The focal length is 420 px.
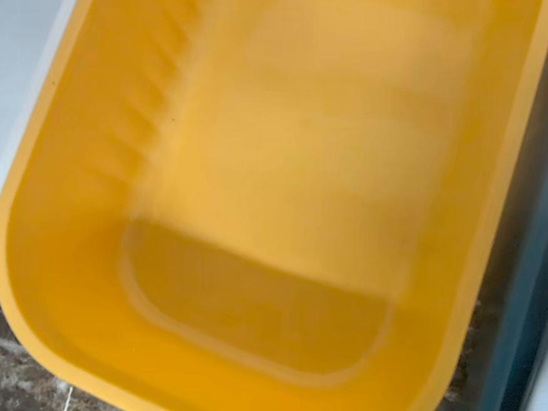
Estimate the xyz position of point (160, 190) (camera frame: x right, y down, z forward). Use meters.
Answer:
(-0.056, -0.006, 0.215)

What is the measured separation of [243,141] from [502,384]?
15.0 centimetres

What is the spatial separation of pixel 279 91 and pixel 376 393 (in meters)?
0.140

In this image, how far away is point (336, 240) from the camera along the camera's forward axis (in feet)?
0.643

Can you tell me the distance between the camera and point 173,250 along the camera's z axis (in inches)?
8.16

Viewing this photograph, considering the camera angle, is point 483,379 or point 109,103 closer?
point 483,379

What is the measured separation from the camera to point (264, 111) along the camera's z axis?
0.710 feet

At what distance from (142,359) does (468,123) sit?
165 mm

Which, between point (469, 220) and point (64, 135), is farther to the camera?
point (64, 135)

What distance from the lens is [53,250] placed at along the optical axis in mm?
167

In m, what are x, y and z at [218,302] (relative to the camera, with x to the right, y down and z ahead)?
(-0.026, 0.043, 0.198)

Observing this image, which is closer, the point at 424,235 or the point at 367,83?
the point at 424,235

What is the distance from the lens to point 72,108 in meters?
0.170

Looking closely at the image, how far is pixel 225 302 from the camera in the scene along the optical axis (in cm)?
19.8

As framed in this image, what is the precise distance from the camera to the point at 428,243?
0.591ft

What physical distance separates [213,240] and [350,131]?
8.3 cm

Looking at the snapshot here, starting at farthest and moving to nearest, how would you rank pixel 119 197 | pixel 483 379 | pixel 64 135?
1. pixel 119 197
2. pixel 64 135
3. pixel 483 379

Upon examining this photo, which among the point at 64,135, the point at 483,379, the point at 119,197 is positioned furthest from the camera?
the point at 119,197

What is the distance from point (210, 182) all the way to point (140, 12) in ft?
0.243

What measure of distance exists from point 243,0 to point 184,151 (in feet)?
0.264

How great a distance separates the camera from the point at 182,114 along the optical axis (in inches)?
8.75

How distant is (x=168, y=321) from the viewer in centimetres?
19.8

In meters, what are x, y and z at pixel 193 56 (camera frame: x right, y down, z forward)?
(-0.040, -0.070, 0.226)
